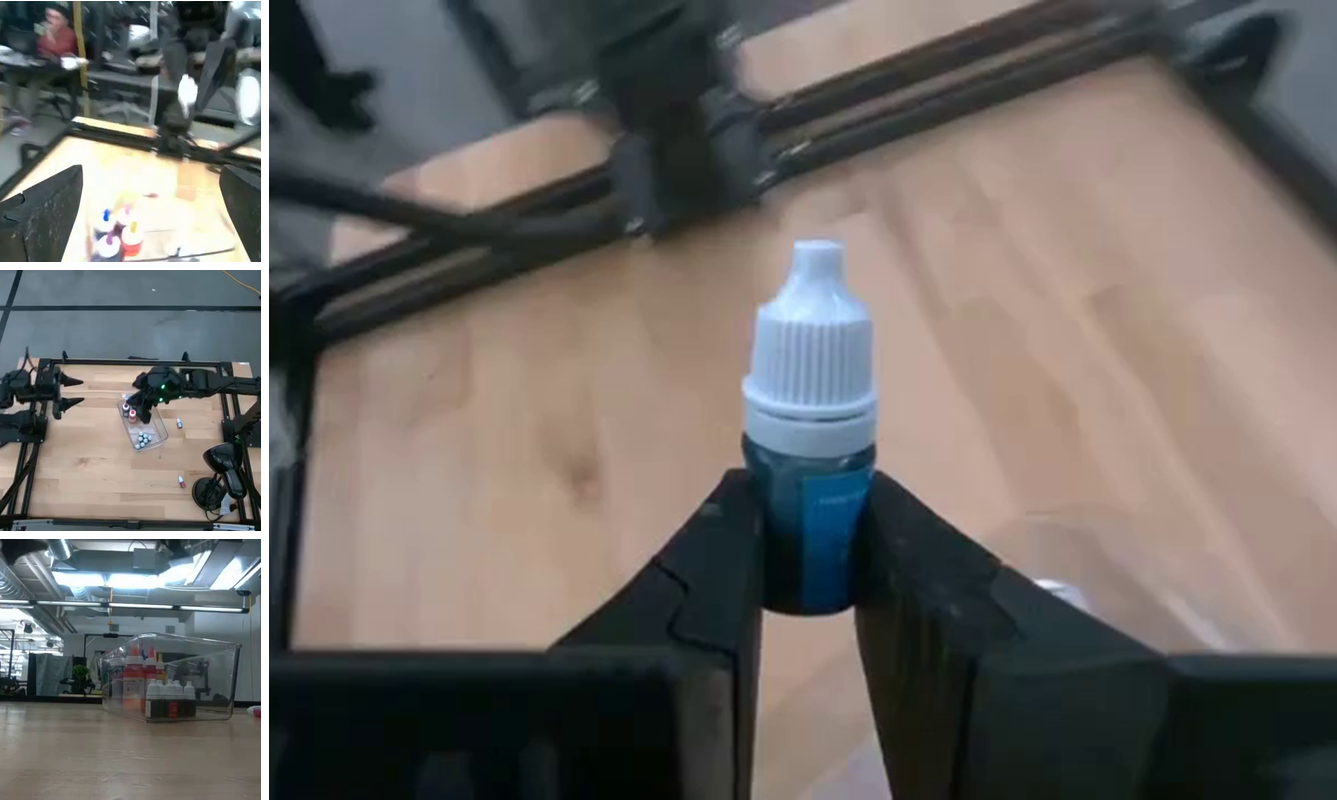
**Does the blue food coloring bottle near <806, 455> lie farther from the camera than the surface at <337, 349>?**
no

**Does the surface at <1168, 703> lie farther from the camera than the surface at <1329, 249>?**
no

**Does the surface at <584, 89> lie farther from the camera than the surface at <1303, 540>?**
yes

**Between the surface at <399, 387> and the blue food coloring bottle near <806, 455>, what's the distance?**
54.5 cm

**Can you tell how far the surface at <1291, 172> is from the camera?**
48.6 cm

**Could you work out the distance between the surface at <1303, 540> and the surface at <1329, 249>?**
19.1 cm

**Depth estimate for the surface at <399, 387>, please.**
53.3 cm

